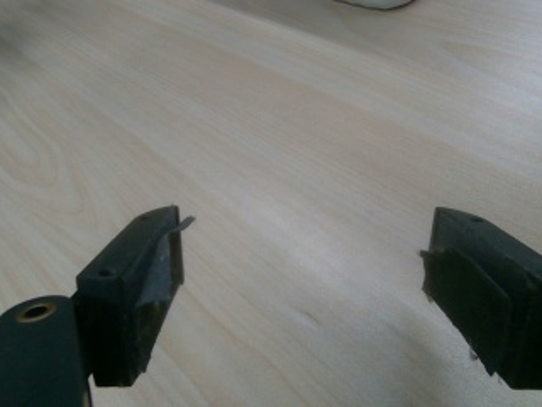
| pixel (302, 190) vs pixel (265, 292) closest | pixel (265, 292) |
| pixel (322, 100) range from camera | 0.191 m |
| measured distance pixel (265, 292) to pixel (229, 224) | 0.035 m |
| pixel (229, 224) depth | 0.159 m |
